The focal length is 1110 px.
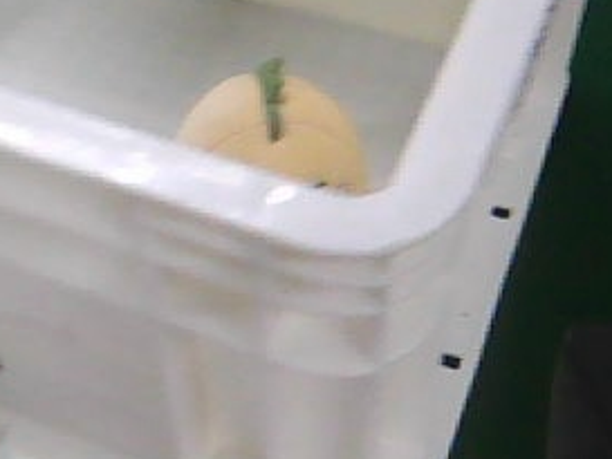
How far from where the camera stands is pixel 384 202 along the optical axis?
207mm

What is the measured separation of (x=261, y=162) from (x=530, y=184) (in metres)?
0.117

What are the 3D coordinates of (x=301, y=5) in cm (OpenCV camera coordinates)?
(-0.2, -10.8, 52.5)

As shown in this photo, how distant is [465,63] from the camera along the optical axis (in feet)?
0.744

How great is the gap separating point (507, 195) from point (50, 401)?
0.199 metres

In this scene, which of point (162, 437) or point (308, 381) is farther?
point (162, 437)

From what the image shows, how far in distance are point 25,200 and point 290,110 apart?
186mm

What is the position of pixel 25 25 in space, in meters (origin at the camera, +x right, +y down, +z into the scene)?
(-0.134, -0.098, 0.521)

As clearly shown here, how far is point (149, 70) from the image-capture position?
0.506 m

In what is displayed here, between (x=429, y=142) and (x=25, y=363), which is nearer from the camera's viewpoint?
(x=429, y=142)

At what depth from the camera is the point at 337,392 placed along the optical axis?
0.256m

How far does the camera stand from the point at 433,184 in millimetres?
209

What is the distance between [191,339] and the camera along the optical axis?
0.840 feet

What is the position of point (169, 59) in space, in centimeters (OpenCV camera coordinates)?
(-6.4, -8.0, 51.1)

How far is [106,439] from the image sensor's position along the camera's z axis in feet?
1.109

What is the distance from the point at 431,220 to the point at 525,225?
0.825 ft

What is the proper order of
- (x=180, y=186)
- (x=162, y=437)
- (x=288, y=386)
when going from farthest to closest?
(x=162, y=437) > (x=288, y=386) > (x=180, y=186)

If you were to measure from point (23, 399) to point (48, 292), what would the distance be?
7.9cm

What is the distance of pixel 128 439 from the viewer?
33.1cm

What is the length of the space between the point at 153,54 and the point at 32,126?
305mm

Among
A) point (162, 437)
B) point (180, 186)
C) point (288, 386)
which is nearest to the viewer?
point (180, 186)

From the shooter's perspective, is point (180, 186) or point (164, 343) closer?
point (180, 186)

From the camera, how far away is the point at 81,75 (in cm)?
50.4
